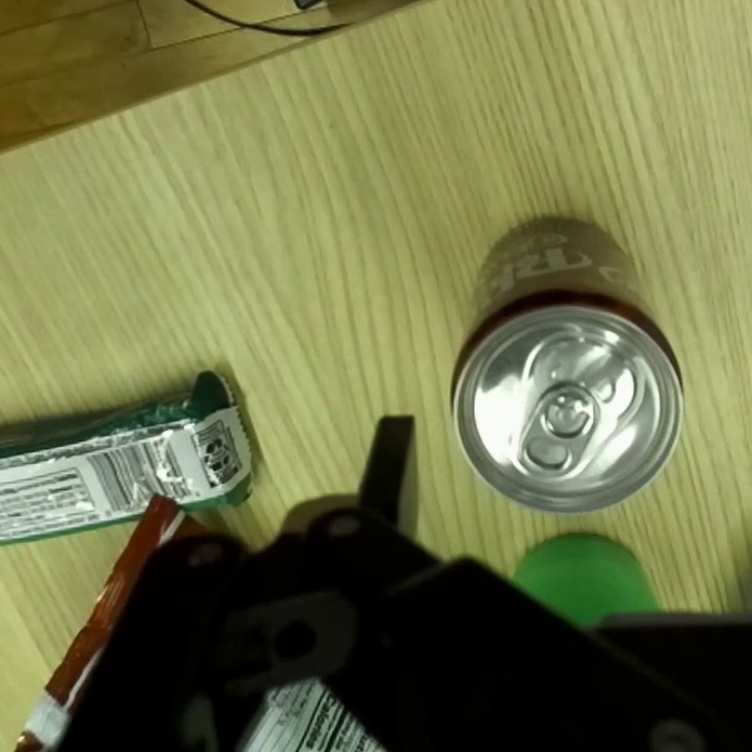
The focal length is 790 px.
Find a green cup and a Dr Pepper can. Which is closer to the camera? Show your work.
Green cup: at (581, 575), depth ≈ 28.5 cm
Dr Pepper can: at (566, 371), depth ≈ 18.4 cm
Depths: 18.4 < 28.5
Closer: Dr Pepper can
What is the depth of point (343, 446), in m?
0.309
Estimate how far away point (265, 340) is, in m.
0.296
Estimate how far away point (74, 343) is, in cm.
30.1
